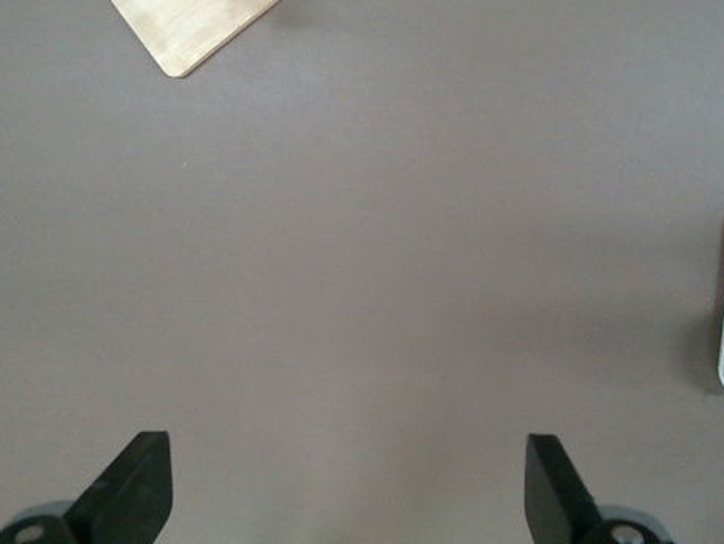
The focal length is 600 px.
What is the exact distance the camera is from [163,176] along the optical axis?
2.159ft

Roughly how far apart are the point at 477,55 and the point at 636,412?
0.43 meters

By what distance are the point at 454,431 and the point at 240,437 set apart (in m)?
0.25

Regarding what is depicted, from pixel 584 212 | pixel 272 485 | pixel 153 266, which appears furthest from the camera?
pixel 272 485

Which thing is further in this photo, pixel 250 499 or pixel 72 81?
pixel 250 499

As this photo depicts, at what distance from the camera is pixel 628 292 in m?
0.64

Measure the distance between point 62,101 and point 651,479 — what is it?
777 millimetres

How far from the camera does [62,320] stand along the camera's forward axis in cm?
70.4

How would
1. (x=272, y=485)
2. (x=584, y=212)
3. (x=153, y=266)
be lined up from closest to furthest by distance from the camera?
(x=584, y=212)
(x=153, y=266)
(x=272, y=485)

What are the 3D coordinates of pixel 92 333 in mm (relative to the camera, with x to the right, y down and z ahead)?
(-308, 70, 704)

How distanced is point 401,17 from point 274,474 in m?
0.53

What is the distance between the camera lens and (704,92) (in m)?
0.59

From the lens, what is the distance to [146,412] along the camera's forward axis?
0.72 m

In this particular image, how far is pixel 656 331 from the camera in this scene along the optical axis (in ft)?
2.12

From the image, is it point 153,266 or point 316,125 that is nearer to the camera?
point 316,125

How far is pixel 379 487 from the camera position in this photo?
71.3 centimetres

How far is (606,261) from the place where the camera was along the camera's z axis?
635 millimetres

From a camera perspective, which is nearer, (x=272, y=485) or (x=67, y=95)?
(x=67, y=95)

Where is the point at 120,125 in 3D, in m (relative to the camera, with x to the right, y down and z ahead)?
(-0.261, -0.159, 0.651)

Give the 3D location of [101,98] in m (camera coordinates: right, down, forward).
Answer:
(-0.280, -0.187, 0.646)

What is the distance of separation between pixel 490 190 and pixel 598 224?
121mm

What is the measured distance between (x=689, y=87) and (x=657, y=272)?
194 mm

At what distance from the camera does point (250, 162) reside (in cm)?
64.7
